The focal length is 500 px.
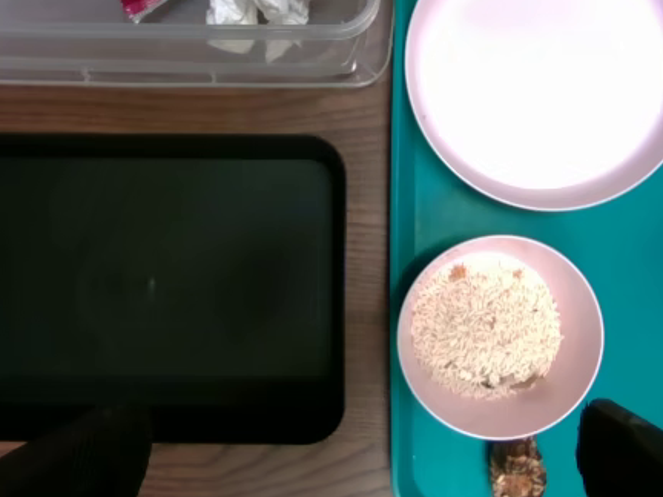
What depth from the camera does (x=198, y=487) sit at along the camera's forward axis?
350 millimetres

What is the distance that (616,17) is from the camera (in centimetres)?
30.7

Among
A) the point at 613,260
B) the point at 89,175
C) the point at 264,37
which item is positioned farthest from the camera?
the point at 89,175

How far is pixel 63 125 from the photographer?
0.344 metres

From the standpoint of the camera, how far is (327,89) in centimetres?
33.1

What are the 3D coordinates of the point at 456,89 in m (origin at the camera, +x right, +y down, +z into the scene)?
(0.082, -0.103, 0.318)

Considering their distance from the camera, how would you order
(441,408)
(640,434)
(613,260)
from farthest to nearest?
(613,260), (441,408), (640,434)

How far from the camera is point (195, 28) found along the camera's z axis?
23.6 cm

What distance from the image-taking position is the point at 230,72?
325 mm

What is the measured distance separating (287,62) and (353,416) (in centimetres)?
23.7

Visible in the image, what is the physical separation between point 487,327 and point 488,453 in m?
0.091

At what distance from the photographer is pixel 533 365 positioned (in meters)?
0.312

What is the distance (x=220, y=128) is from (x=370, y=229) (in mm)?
121

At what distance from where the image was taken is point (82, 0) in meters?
0.339

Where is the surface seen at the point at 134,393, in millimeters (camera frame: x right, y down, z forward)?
(-132, 98, 347)

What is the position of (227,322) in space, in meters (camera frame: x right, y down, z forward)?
(-0.069, 0.050, 0.341)

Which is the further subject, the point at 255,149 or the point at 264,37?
the point at 255,149

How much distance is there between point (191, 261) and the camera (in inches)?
13.42

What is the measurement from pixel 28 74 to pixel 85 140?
2.30 inches

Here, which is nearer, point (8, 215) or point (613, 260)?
point (613, 260)

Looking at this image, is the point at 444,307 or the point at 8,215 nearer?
the point at 444,307

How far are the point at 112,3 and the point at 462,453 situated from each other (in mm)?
382

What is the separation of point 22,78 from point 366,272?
262mm
